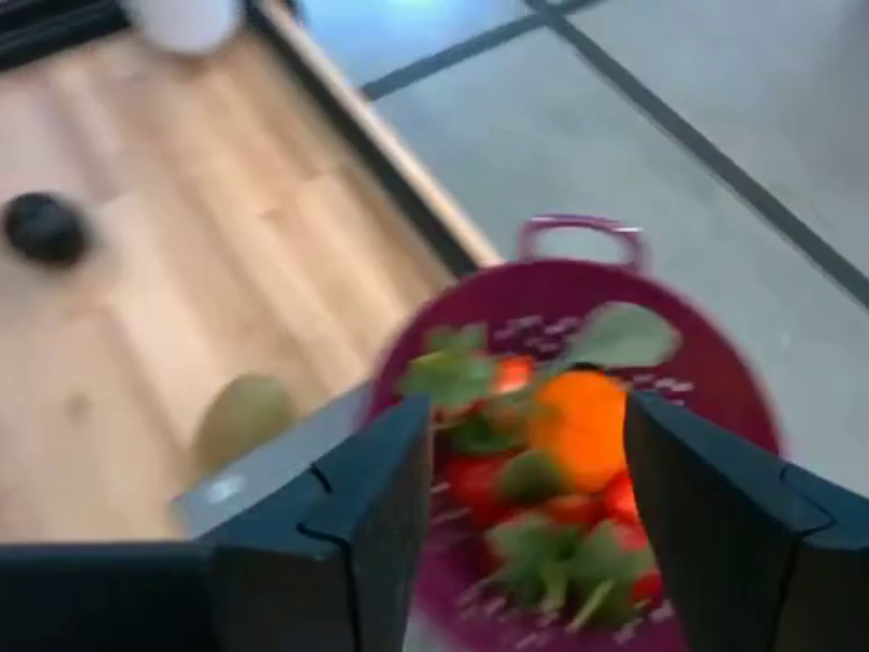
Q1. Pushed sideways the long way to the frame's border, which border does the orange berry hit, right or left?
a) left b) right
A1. a)

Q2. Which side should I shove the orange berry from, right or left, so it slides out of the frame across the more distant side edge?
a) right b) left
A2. a)

